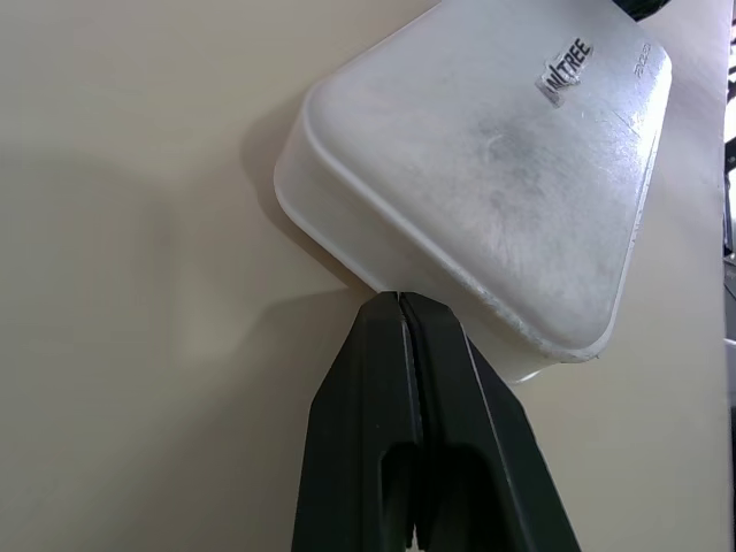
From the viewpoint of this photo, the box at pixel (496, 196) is 9.7 centimeters away.
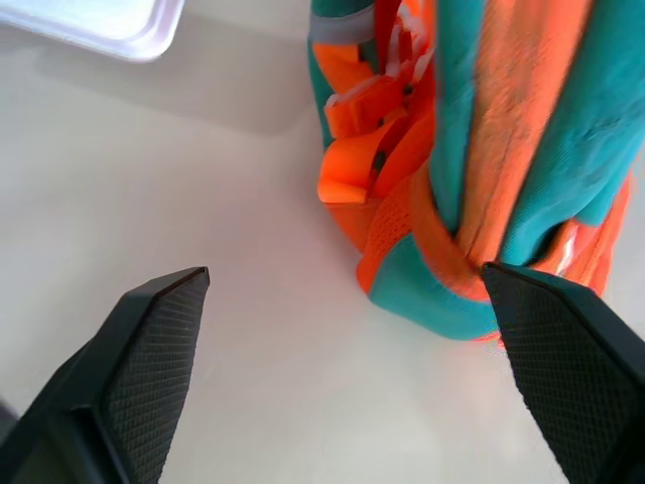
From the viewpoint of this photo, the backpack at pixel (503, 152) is 8.8 centimeters away.
